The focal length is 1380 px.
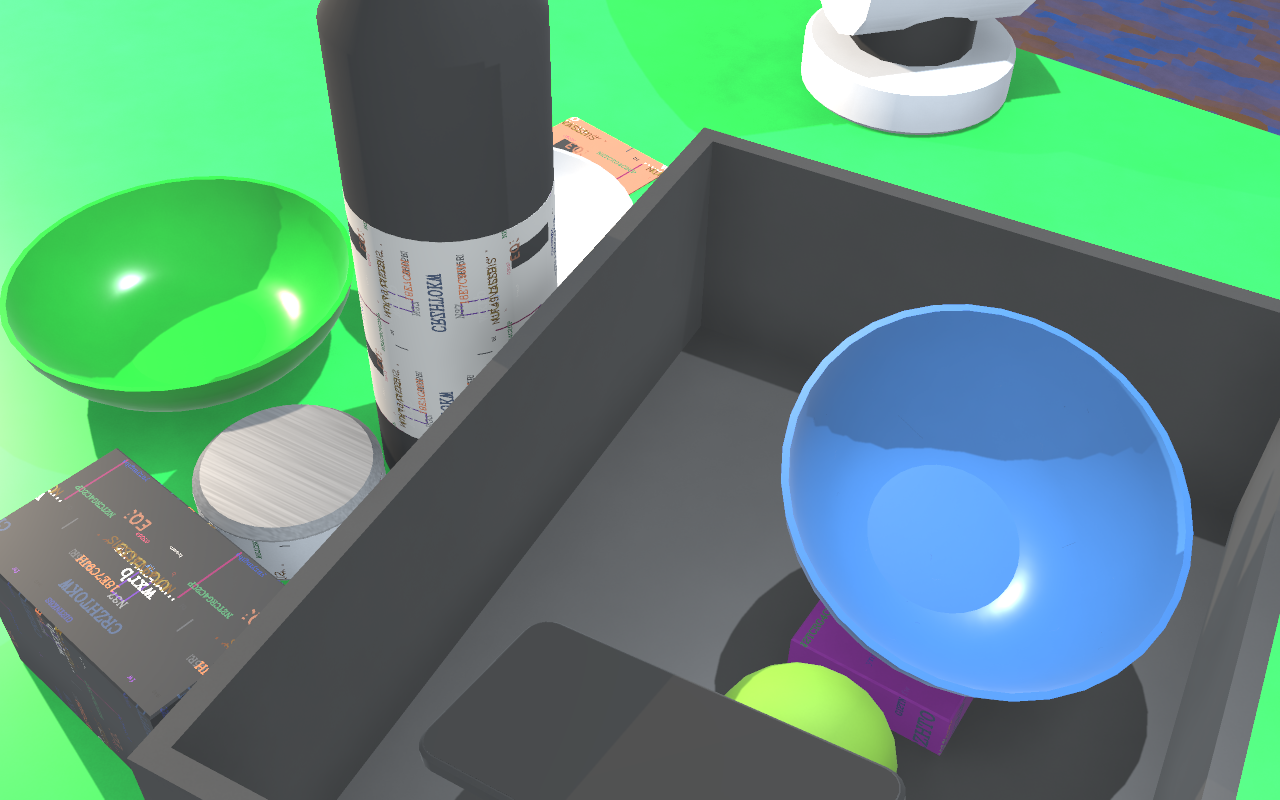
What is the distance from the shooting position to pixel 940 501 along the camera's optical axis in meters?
0.59

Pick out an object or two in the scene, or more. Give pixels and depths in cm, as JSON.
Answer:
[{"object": "bowl", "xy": [986, 503], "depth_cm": 59.6}, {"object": "can", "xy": [286, 481], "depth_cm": 61.7}]

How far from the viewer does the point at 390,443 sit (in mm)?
651

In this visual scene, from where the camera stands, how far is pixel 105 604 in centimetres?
51.2

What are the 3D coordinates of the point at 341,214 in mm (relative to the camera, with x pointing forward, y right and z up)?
(820, -177, 110)

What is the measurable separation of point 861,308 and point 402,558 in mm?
281

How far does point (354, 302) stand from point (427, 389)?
6.93 inches

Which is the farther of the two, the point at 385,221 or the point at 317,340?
the point at 317,340

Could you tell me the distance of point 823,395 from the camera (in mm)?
563

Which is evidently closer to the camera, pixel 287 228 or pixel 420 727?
pixel 420 727

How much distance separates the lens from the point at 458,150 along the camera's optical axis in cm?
52.1

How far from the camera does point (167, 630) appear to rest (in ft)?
1.66

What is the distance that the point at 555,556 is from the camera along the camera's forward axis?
63.0 centimetres

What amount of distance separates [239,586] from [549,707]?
128 mm

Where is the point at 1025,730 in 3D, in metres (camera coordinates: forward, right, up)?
(0.568, 0.158, -0.136)

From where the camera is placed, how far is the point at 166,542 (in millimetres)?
534

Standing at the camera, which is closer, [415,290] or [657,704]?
[657,704]

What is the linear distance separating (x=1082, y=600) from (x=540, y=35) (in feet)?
1.02
